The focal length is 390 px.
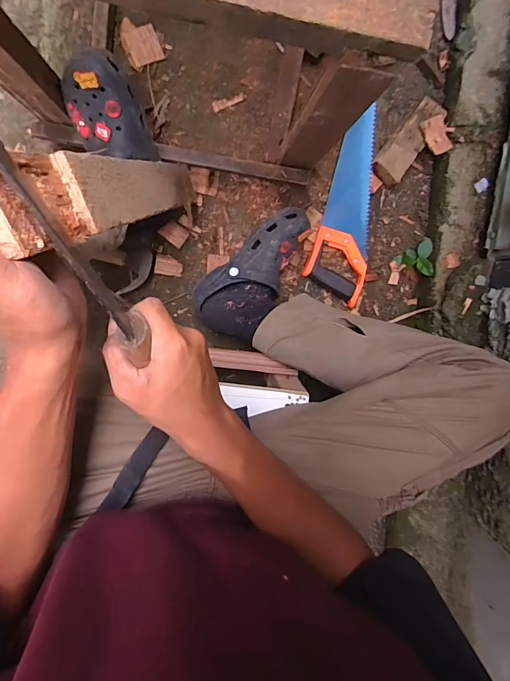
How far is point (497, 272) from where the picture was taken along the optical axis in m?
0.694

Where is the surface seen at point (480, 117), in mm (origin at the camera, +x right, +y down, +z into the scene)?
(407, -402, 707)

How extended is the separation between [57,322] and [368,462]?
0.394 metres

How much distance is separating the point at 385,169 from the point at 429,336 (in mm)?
348

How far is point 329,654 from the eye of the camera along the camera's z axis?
248 millimetres

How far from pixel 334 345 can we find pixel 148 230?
0.396 m

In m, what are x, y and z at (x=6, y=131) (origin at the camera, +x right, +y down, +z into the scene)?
(-0.432, -0.363, 0.681)

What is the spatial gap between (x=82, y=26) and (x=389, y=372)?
77.1 cm

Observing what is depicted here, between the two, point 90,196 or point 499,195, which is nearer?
point 90,196

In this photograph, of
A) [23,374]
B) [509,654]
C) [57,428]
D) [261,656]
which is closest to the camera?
[261,656]

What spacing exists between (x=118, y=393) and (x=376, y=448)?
324 millimetres

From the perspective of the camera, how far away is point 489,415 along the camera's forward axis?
1.642 ft

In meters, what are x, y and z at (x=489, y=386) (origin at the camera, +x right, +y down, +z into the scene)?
(0.302, 0.059, 0.506)

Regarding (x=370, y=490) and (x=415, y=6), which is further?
(x=370, y=490)

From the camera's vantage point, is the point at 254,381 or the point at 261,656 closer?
the point at 261,656

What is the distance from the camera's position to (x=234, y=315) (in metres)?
0.668

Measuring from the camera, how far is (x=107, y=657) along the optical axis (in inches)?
8.52

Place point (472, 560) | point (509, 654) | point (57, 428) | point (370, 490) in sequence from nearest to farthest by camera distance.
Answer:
point (57, 428) < point (370, 490) < point (509, 654) < point (472, 560)

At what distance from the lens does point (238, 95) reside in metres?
0.717

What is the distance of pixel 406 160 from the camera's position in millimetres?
727

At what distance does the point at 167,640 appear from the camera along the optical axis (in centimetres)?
23.1

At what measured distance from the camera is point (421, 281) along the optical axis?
77.0cm

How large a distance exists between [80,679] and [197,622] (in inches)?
2.82
